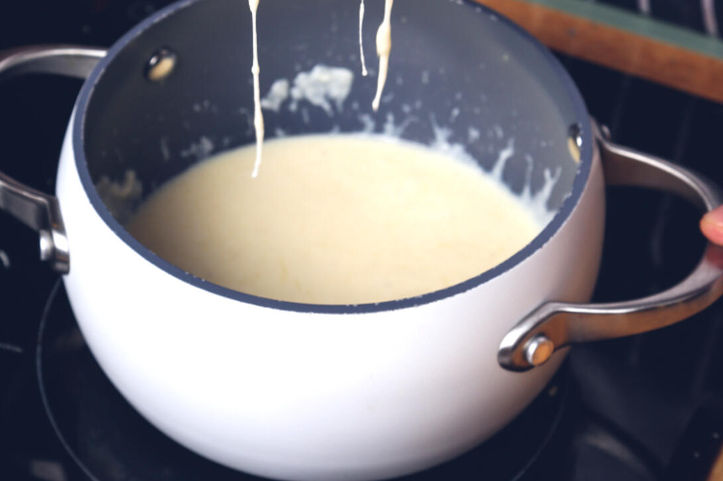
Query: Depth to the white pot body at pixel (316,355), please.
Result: 486 millimetres
